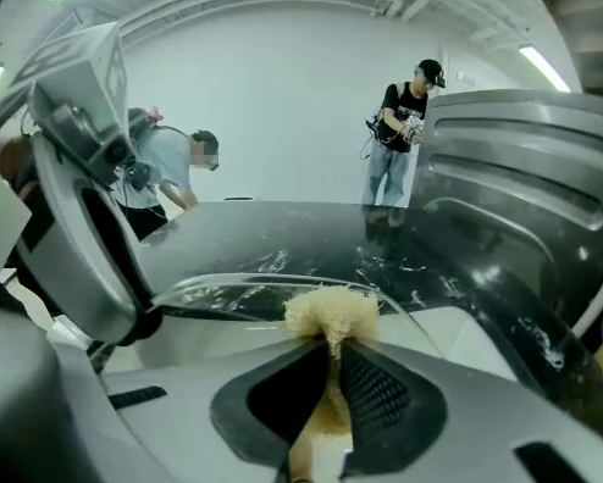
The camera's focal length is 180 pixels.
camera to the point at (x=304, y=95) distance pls 1.577 m
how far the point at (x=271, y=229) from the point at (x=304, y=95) 1.945 m
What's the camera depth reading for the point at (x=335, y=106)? 1.587 m
